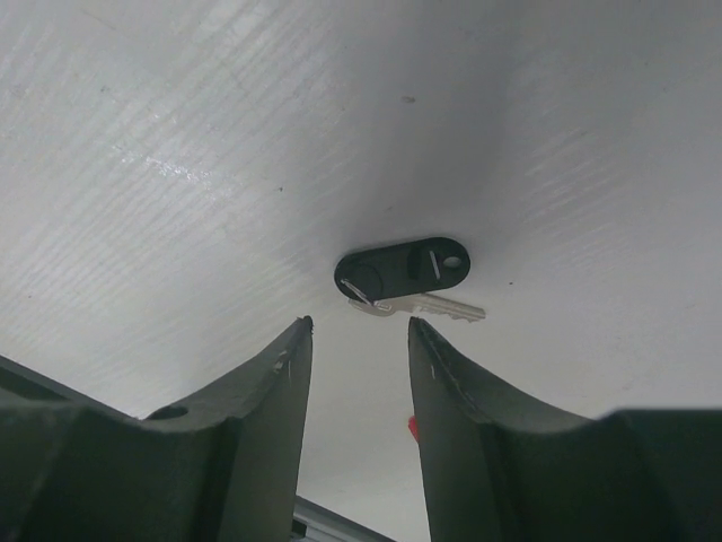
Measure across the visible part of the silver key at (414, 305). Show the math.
True size ≈ 5.3 cm
Edges: (349, 302), (483, 309)
Size in the image = sqrt((483 - 349)^2 + (309 - 302)^2) = 134 px
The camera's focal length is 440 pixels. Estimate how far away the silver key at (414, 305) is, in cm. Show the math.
Distance from the camera = focal length * true size / size in the image = 440 * 5.3 / 134 = 17.4 cm
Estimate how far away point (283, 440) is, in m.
0.095
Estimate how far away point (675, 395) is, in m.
0.201
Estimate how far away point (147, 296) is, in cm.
19.1
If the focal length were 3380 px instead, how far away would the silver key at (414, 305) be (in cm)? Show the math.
Distance from the camera = focal length * true size / size in the image = 3380 * 5.3 / 134 = 133.7 cm
